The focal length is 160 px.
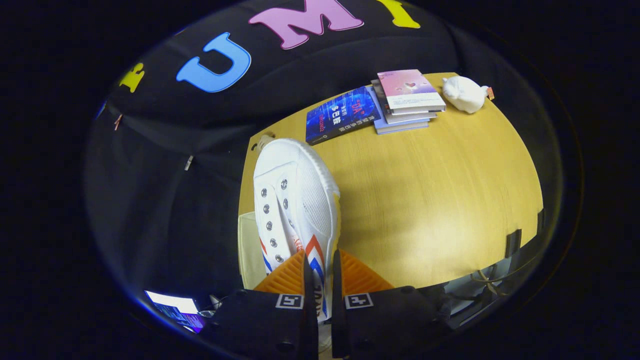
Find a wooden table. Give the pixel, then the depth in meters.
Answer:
(425, 200), 0.340 meters

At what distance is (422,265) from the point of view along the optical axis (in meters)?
0.287

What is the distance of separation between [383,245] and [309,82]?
750 millimetres

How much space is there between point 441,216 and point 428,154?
0.614 feet

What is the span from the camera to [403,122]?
39.4cm

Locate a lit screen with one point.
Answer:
[175,307]

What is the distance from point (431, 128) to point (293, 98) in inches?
24.11

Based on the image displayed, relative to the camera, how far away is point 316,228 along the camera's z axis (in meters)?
0.121

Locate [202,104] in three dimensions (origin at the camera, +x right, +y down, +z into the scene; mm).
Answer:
(-629, -484, 563)

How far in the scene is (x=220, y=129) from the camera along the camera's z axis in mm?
794

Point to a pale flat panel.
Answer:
(250, 250)

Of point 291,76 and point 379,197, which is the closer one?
point 379,197

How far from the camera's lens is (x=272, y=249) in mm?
144

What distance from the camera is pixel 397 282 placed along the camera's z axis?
0.299 meters

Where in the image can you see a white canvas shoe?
(295, 200)

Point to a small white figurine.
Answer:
(465,93)

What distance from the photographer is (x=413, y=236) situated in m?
0.326

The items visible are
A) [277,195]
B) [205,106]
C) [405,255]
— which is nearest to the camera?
[277,195]

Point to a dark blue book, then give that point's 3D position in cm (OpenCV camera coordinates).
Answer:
(340,120), at (4.9, -24.0, 47.9)

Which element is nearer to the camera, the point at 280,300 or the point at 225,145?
the point at 280,300

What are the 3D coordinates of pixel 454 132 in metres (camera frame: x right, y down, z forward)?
(0.375, -0.180, 0.339)

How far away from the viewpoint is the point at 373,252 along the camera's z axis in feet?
1.174

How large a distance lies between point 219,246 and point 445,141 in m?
1.218
